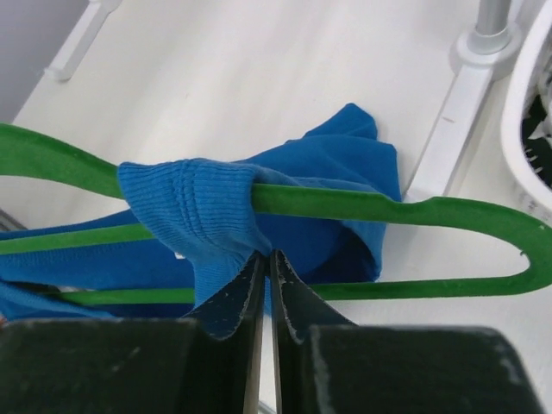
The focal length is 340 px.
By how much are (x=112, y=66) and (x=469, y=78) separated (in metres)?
0.529

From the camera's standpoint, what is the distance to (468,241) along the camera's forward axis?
298 mm

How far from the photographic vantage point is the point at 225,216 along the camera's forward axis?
11.3 centimetres

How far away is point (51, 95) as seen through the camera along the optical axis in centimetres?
59.6

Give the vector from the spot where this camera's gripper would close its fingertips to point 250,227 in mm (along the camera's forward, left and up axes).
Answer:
(-33, 5, 14)

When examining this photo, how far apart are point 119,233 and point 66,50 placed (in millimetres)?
602

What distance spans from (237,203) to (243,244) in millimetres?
23

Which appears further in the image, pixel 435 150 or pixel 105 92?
pixel 105 92

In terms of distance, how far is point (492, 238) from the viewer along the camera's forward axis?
0.960 ft

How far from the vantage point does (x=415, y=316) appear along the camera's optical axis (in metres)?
0.295

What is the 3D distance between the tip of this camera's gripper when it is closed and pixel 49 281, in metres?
0.146

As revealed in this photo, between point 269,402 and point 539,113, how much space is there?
33.9 cm

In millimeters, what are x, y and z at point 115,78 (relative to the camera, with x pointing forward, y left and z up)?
(546, 262, 215)

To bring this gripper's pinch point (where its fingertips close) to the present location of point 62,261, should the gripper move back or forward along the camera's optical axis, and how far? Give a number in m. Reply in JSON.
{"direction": "forward", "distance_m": 0.045}

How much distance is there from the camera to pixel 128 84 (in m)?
0.528

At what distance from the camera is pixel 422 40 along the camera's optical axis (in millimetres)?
376

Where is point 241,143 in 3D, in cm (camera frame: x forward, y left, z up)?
(41.7, 4.2, 8.2)

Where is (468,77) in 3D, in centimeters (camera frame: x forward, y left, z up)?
(32.5, -18.8, 12.9)

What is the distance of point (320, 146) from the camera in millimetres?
331

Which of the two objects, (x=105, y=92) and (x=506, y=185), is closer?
(x=506, y=185)

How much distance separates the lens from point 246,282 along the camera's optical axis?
4.05 inches

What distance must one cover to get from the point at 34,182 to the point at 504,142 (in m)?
0.622

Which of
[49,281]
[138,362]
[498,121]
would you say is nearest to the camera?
[138,362]

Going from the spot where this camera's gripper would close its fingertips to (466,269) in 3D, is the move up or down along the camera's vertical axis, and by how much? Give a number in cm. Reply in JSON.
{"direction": "down", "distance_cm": 3.2}

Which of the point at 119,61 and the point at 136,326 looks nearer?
the point at 136,326

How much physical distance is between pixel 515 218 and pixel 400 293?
66 millimetres

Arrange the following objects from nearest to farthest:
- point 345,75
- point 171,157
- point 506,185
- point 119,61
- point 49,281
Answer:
point 49,281 → point 506,185 → point 345,75 → point 171,157 → point 119,61
